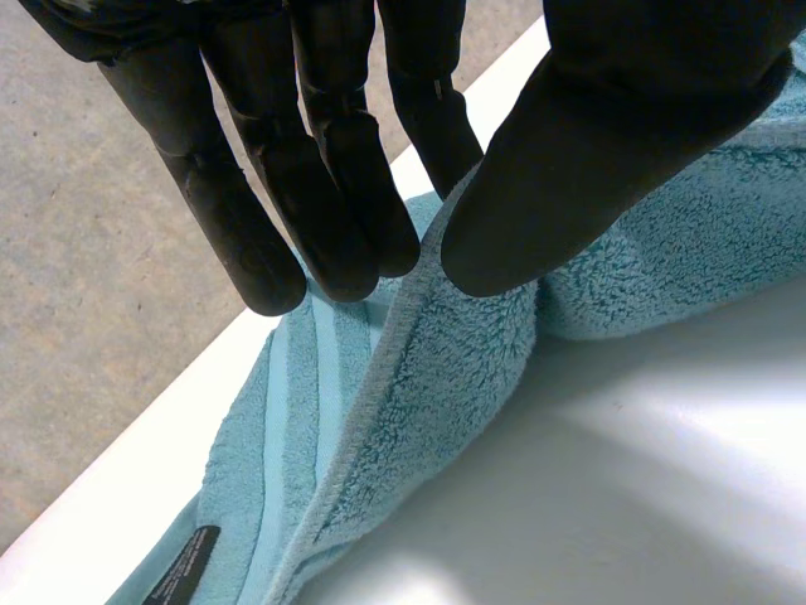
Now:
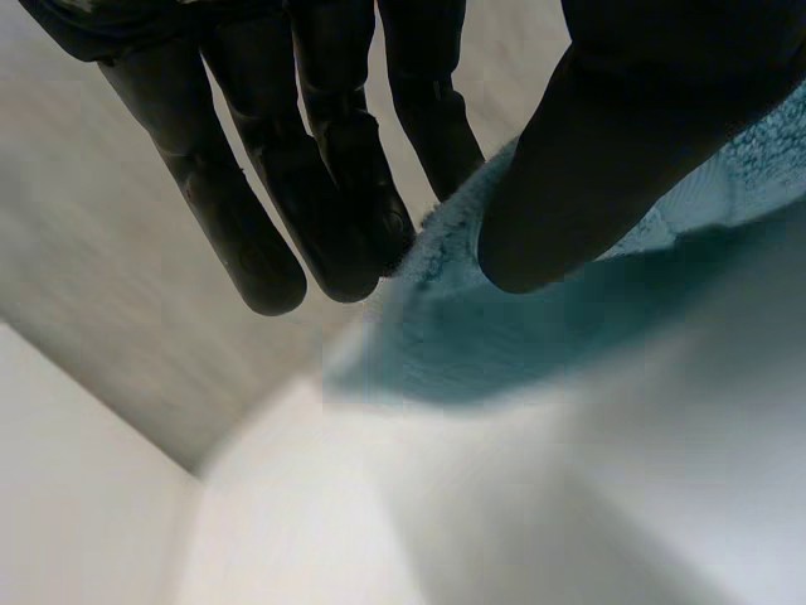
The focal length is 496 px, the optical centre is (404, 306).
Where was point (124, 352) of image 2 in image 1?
out of view
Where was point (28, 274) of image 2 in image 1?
out of view
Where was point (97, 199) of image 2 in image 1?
out of view
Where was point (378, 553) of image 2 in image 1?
out of view
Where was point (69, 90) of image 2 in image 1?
out of view
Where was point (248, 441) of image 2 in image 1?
[44, 543]
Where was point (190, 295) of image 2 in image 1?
out of view
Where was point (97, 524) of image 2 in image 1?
out of view
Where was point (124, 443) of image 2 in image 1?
out of view
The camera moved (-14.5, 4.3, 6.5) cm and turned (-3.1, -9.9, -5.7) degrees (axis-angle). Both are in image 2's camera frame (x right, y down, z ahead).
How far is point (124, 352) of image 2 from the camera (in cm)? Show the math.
In image 1: out of view, so can't triangulate
Estimated depth ~ 58.6 cm
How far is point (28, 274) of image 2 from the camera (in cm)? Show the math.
In image 1: out of view, so can't triangulate
Estimated depth ~ 54.0 cm
